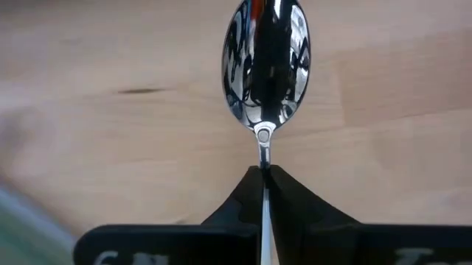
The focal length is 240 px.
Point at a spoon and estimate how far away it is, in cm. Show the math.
Location: (266, 50)
Edges: (223, 89), (305, 89)
Size in the image = 305 - 223 = 82 px
Real size ≈ 3.6 cm
Depth = focal length * real size / size in the image = 240 * 3.6 / 82 = 10.5 cm
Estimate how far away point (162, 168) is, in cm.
15.1
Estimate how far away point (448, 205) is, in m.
0.142
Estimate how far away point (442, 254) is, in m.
0.036
